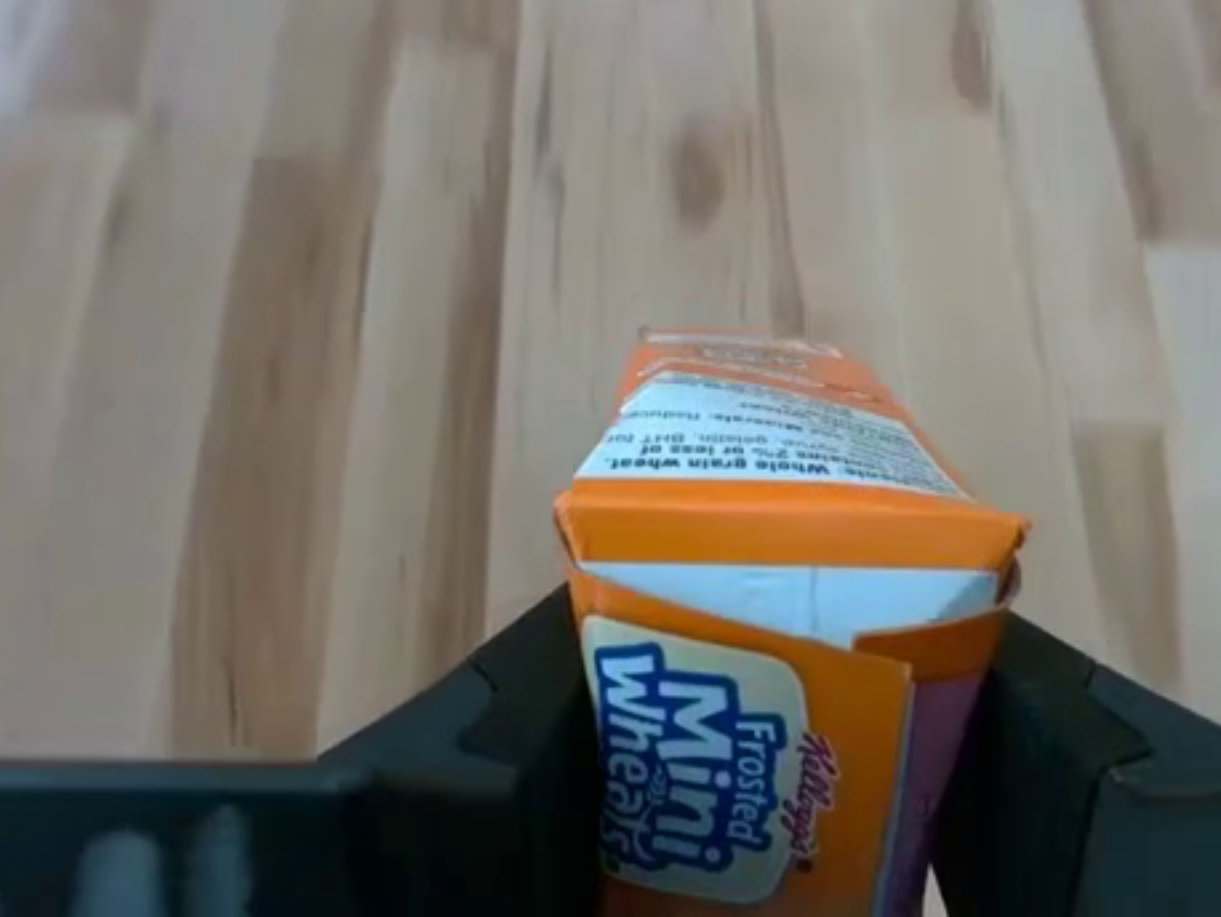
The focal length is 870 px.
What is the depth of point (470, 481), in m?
0.262
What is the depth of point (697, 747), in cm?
7.2
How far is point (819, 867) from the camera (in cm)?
7.5
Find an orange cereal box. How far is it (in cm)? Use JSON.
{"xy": [790, 553], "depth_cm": 6.9}
